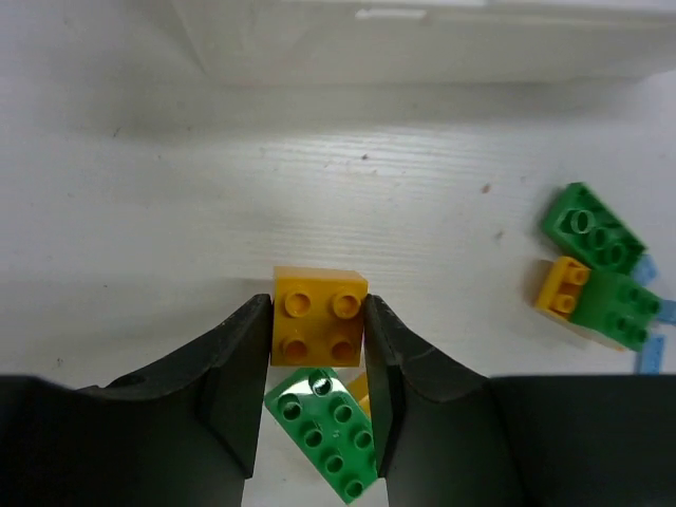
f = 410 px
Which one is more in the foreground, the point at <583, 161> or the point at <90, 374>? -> point at <90, 374>
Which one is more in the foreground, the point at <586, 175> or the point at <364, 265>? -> point at <364, 265>
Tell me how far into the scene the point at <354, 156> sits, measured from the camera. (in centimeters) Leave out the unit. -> 20.0
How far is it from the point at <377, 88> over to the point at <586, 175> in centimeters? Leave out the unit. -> 13.7
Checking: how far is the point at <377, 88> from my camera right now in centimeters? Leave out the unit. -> 20.0
